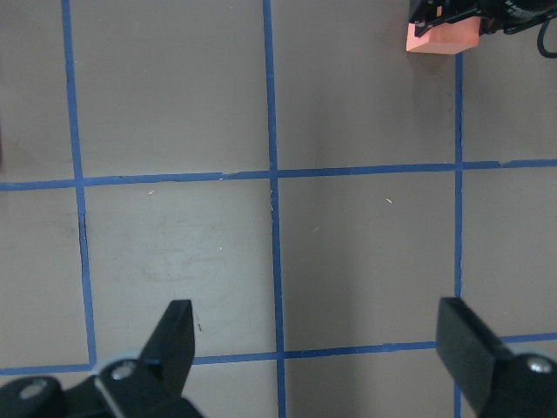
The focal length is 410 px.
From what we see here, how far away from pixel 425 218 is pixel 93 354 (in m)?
0.464

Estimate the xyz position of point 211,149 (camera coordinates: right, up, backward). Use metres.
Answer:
(-0.093, 0.073, -0.508)

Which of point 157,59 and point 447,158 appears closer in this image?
point 157,59

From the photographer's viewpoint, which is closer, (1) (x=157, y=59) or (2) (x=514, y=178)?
(1) (x=157, y=59)

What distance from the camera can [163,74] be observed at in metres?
0.496

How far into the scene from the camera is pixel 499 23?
41.3cm

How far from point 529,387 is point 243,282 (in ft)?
1.484

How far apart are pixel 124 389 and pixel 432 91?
51.7 centimetres

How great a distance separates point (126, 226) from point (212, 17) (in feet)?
0.913

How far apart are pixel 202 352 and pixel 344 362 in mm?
188

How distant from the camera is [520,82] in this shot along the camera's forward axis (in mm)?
524

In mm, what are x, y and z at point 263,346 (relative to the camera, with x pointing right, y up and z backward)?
(-29, -182, -535)

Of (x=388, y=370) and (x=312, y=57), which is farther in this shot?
(x=388, y=370)

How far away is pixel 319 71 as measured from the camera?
19.97 inches

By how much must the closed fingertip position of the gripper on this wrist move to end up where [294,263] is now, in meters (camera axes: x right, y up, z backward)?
(0.000, -0.034, -0.368)

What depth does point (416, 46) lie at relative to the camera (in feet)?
1.559

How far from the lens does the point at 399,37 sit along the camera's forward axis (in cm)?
50.9

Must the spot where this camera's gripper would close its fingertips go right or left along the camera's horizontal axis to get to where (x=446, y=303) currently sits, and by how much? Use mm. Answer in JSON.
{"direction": "right", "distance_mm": 43}

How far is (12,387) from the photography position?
0.091 m

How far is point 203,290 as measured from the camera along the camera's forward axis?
52.3cm

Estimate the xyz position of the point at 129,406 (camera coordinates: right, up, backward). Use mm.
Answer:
(-32, -41, -83)

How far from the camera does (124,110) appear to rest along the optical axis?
497mm

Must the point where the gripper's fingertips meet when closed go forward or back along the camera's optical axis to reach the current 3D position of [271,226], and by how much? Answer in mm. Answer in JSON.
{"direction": "forward", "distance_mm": 362}

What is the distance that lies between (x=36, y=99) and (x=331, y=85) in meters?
0.360

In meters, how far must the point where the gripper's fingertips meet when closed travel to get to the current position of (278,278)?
0.373
